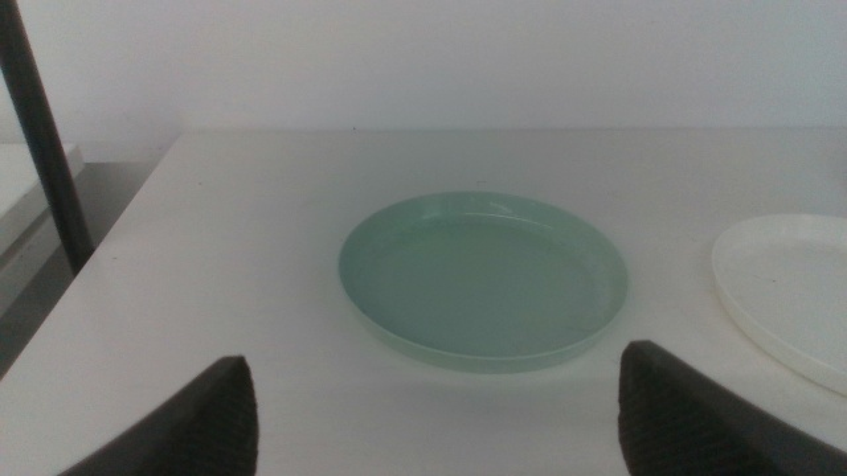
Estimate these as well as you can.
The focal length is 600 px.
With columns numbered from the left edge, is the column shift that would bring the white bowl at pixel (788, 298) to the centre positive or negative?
Negative.
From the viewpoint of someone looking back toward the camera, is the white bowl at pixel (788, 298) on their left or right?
Left.
